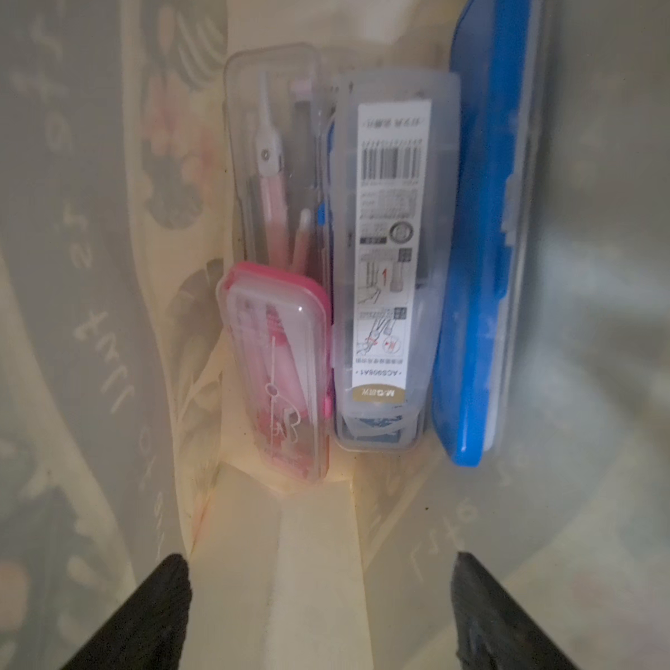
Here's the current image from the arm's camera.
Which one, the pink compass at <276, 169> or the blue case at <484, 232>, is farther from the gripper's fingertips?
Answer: the pink compass
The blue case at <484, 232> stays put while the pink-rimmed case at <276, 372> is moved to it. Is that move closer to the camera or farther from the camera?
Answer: closer
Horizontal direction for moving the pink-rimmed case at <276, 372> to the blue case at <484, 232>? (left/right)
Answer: right
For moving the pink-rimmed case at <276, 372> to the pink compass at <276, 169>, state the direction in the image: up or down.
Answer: up
